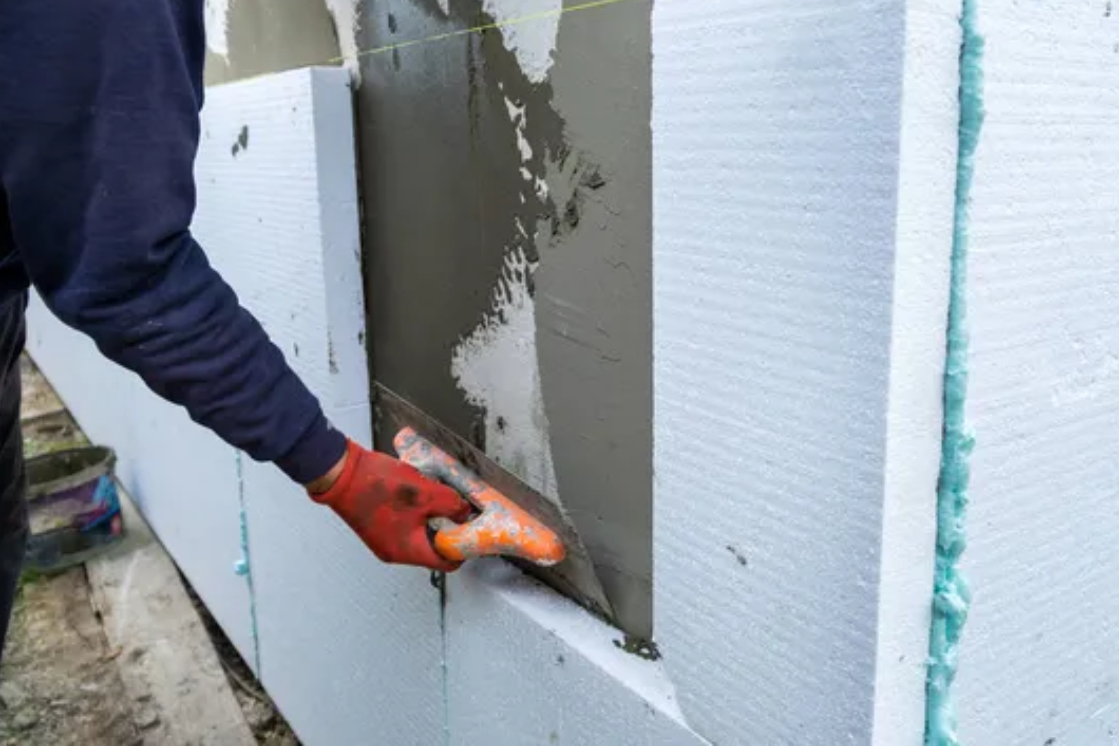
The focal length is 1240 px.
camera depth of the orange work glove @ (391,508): 1066 millimeters
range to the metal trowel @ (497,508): 1094 millimeters
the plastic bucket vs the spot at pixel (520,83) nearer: The spot at pixel (520,83)
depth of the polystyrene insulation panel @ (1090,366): 825 millimeters
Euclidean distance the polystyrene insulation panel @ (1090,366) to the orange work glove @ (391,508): 574 millimeters
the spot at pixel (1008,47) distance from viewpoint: 743 millimeters
